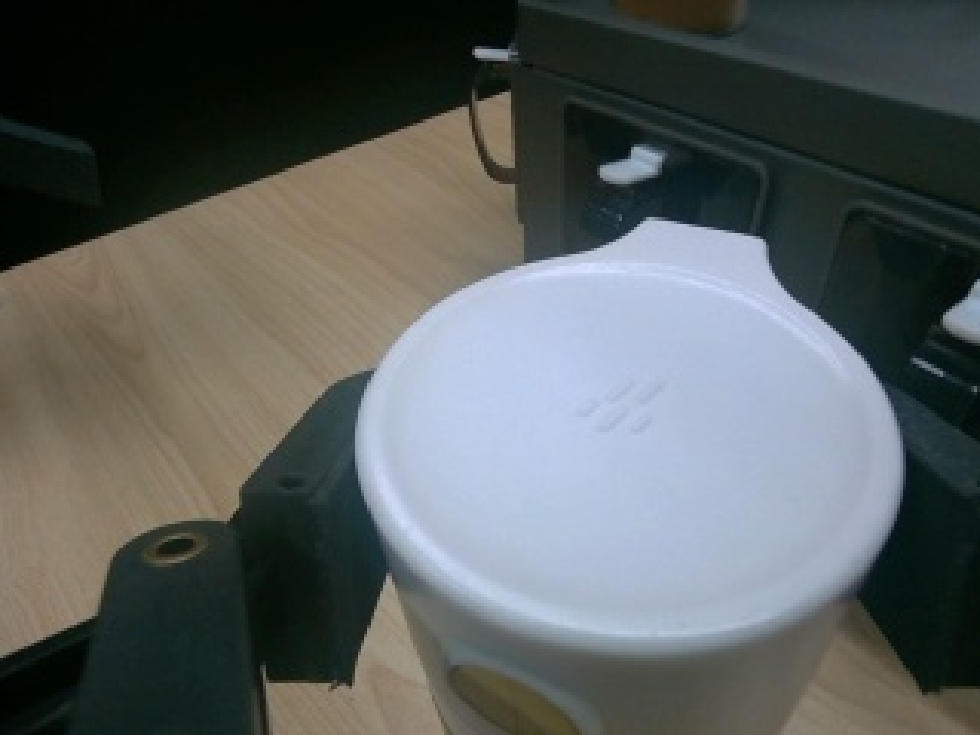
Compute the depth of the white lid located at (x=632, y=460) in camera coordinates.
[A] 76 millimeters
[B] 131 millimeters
A
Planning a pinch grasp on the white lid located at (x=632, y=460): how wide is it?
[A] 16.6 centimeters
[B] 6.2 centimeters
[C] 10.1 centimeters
B
